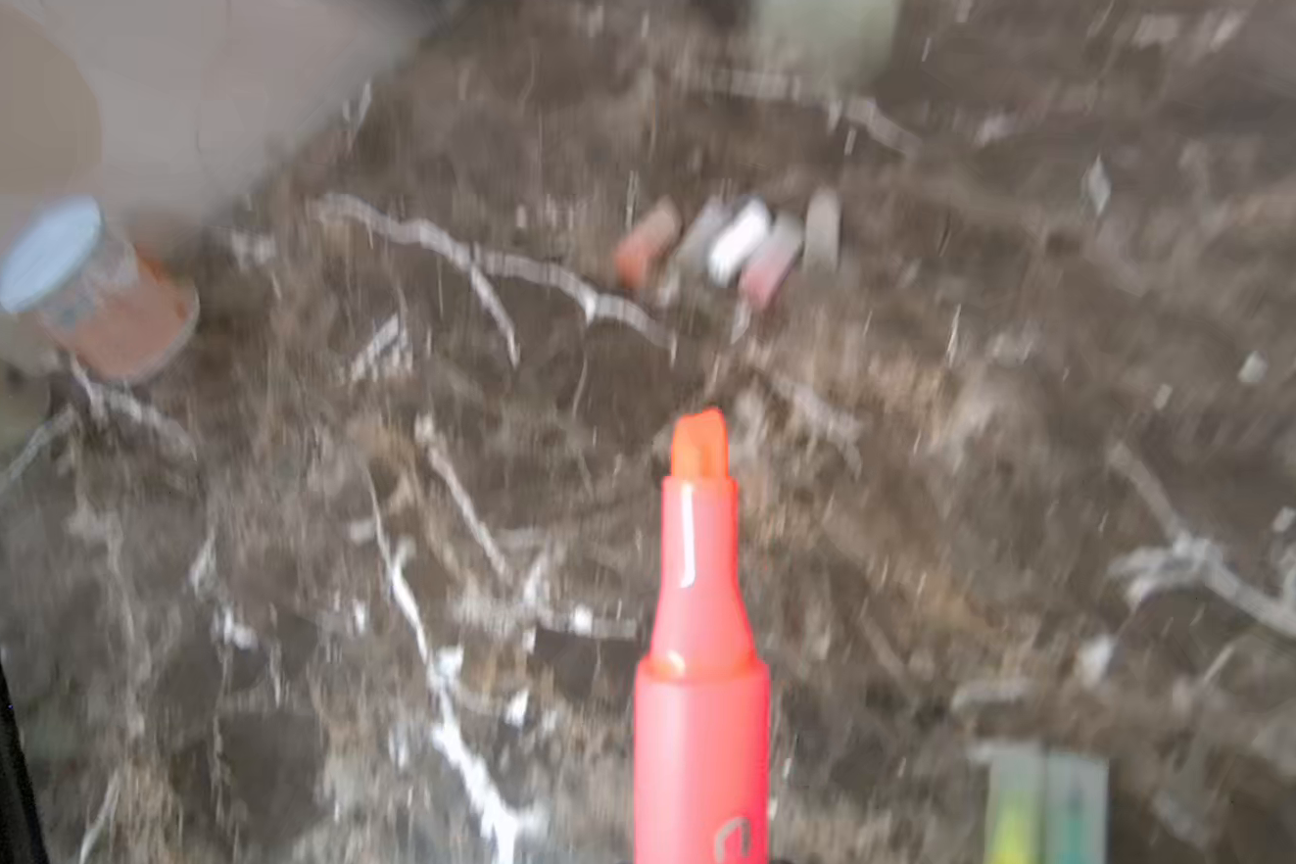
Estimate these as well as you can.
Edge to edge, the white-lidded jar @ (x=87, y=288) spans seven centimetres.
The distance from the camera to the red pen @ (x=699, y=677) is seven centimetres.
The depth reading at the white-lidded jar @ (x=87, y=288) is thirty-seven centimetres.
